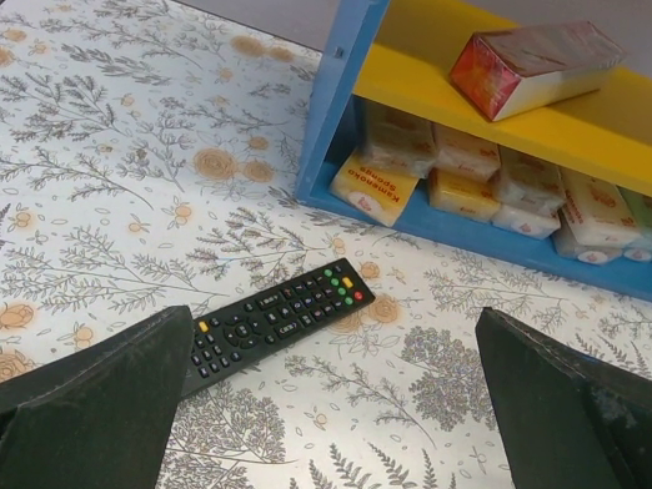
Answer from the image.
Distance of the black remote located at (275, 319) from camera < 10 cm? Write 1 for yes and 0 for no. 0
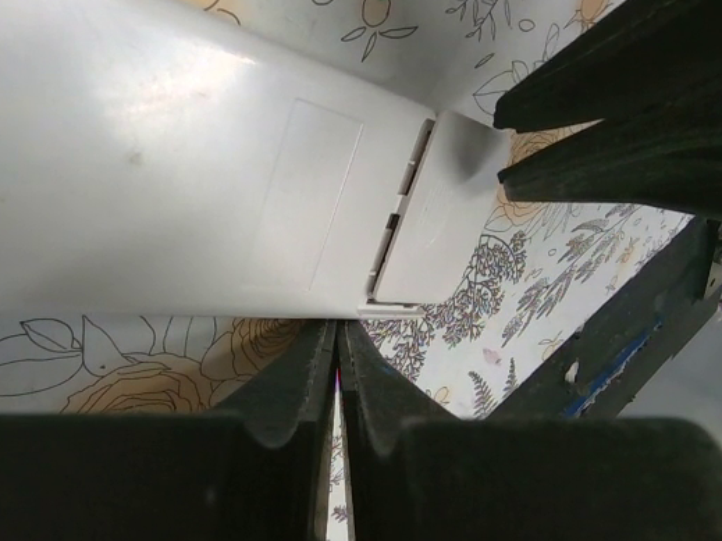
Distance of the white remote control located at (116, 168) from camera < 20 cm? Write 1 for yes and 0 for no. 1
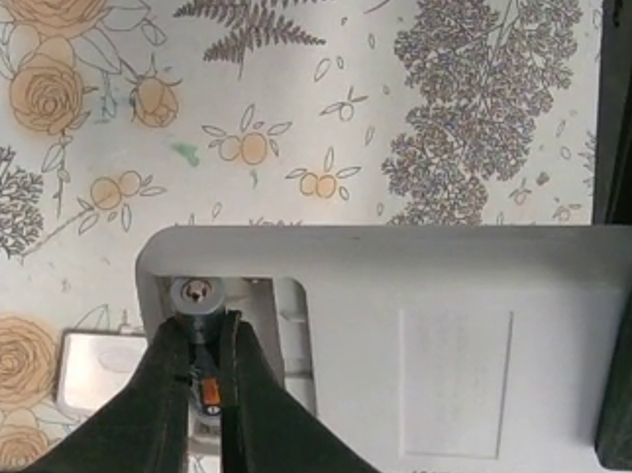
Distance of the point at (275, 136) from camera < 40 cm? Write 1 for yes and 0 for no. 1
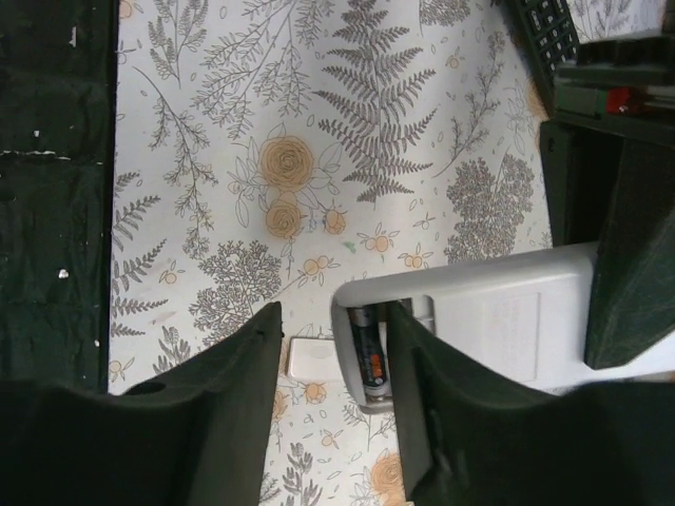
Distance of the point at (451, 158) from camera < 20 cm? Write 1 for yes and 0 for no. 0
